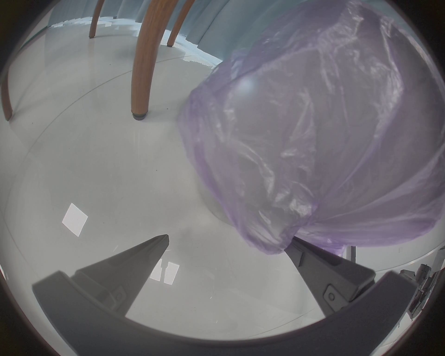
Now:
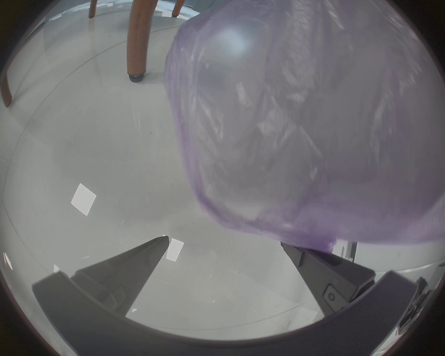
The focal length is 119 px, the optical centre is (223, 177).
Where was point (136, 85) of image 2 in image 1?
[139, 123]
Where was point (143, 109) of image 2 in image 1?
[148, 148]
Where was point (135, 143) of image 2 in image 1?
[143, 179]
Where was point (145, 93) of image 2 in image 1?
[148, 132]
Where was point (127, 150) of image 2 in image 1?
[136, 186]
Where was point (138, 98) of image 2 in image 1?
[142, 136]
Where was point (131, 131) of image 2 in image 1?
[139, 169]
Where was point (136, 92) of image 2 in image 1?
[140, 131]
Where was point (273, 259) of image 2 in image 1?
[270, 273]
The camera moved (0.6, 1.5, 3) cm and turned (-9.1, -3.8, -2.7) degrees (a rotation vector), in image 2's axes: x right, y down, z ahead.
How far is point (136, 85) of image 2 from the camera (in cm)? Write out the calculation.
Match in image 1: (139, 123)
Lens distortion: too large to triangulate
Depth by eye ≈ 12.0 cm
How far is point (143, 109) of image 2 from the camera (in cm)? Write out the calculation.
Match in image 1: (148, 148)
Lens distortion: too large to triangulate
Depth by eye ≈ 12.5 cm
